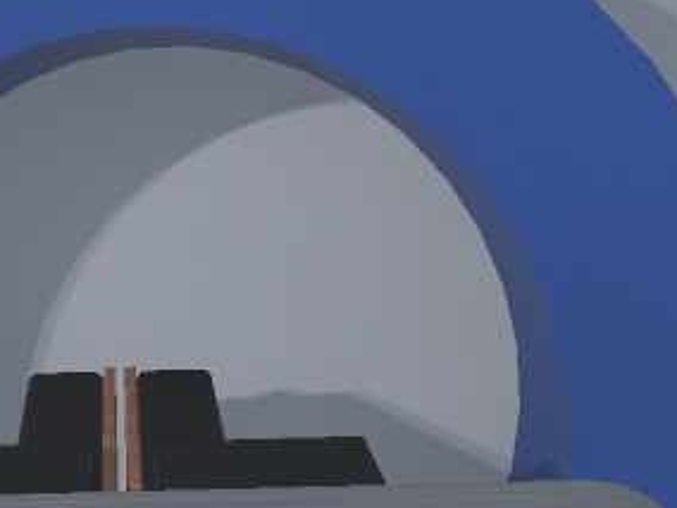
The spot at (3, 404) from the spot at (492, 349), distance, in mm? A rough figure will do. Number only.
55

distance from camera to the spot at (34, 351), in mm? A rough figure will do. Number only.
141

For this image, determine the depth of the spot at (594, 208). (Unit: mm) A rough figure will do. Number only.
118

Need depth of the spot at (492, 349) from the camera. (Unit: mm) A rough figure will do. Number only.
143

